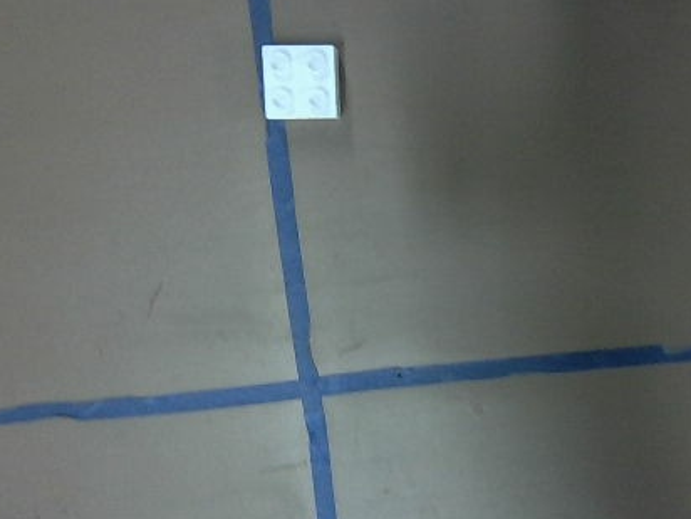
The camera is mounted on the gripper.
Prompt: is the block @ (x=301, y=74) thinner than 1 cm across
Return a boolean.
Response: False

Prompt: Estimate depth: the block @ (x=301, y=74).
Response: 34.5 cm

